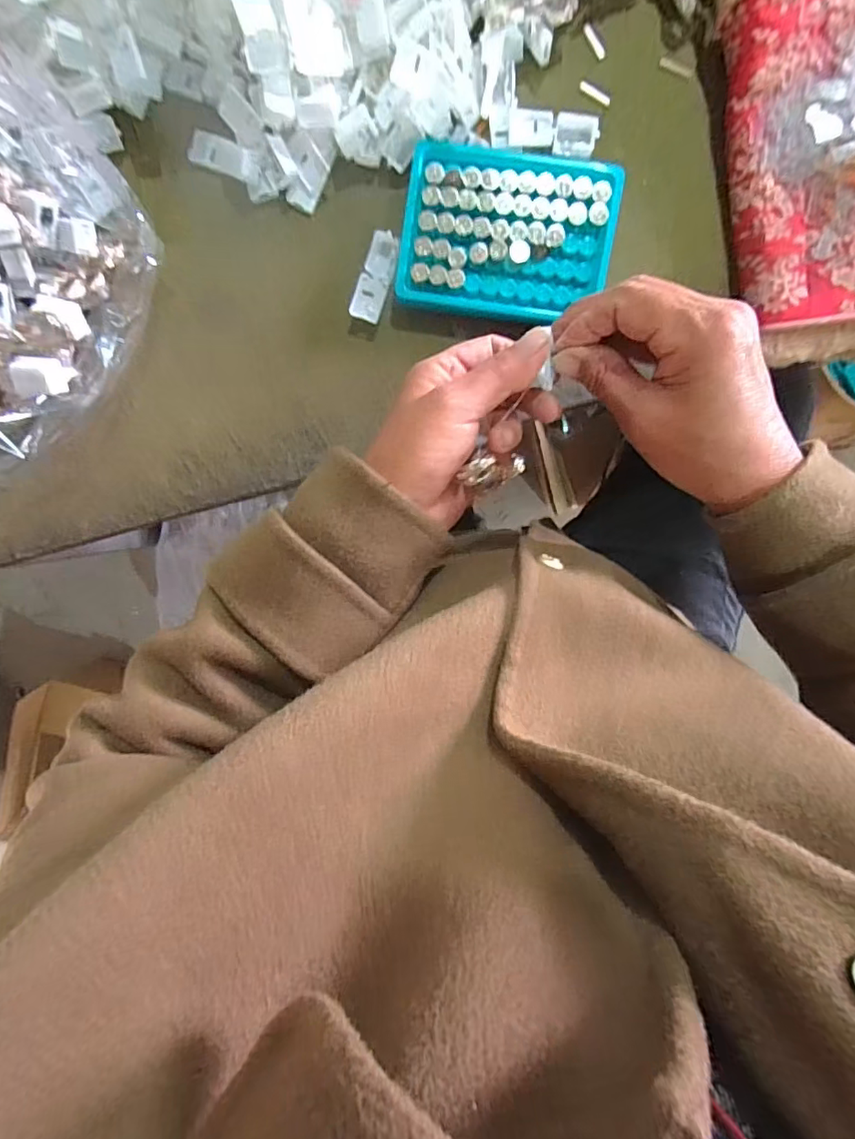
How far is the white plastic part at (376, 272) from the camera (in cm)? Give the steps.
Edge pixels: (392, 233), (360, 323)
Physical size ≈ 6.3 cm
Size in the image = √((392 − 360)² + (323 − 233)²) = 96 px
Focal length ≈ 540 px
Distance from the camera = focal length × physical size / size in the image = 540 × 6.3 / 96 = 35.4 cm
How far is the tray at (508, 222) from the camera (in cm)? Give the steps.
Edge pixels: (402, 219), (611, 251)
Physical size ≈ 13.5 cm
Size in the image = √((611 − 402)² + (251 − 219)²) = 211 px
Distance from the camera = focal length × physical size / size in the image = 540 × 13.5 / 211 = 34.5 cm
